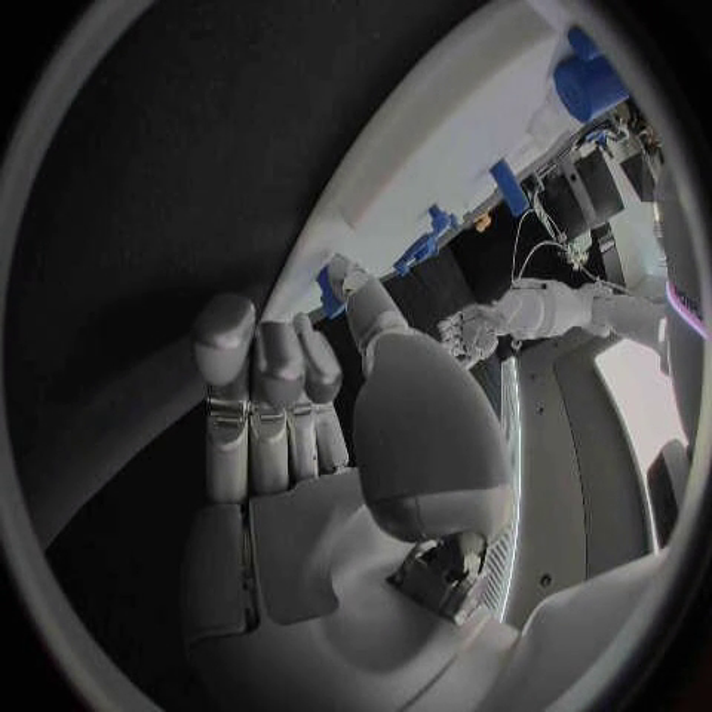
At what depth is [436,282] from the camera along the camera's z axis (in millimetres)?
1711

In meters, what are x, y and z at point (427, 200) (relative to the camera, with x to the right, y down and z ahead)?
(0.045, -0.072, 0.098)

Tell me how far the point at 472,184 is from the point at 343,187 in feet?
0.436

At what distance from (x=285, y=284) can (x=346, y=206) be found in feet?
0.164

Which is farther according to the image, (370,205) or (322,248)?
(322,248)

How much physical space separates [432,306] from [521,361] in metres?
2.108

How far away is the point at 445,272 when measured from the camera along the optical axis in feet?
6.476

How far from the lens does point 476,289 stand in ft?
8.163

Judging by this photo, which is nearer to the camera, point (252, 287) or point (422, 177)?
point (422, 177)

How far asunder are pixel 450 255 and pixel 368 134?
2811mm

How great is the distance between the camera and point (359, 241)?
4.56 inches

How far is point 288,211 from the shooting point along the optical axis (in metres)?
0.065

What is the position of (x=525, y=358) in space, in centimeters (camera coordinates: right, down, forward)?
(257.1, 2.3, 226.7)

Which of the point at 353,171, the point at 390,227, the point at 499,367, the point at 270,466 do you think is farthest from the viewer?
the point at 499,367

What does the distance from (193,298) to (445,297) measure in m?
1.979

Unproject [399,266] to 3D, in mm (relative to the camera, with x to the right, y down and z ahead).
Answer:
(70, -102, 267)

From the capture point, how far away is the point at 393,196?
0.068 m

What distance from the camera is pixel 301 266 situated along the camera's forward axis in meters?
0.097

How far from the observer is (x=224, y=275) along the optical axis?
68 mm

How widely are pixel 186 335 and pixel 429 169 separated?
123 mm

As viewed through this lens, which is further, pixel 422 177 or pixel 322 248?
pixel 322 248

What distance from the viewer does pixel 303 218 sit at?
74mm

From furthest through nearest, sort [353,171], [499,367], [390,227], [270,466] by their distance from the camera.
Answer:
[499,367] → [390,227] → [270,466] → [353,171]
